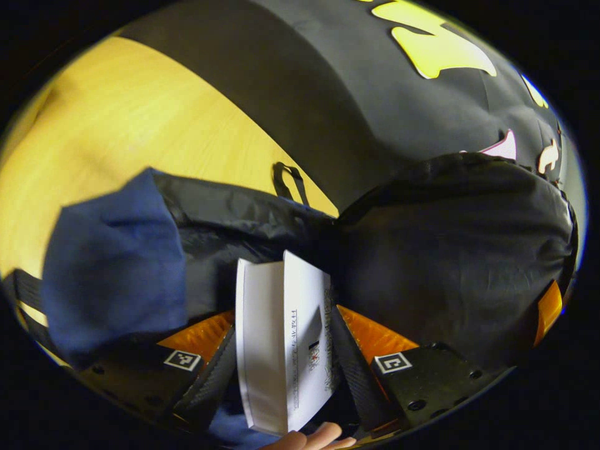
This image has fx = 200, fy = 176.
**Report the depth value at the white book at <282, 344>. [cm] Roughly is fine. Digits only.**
9

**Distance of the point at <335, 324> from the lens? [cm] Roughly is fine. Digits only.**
13

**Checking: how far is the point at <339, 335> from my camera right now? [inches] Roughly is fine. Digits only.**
4

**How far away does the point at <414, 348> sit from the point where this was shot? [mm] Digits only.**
70

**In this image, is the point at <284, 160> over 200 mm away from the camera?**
yes

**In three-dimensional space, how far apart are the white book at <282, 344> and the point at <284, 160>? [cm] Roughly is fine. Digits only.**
38

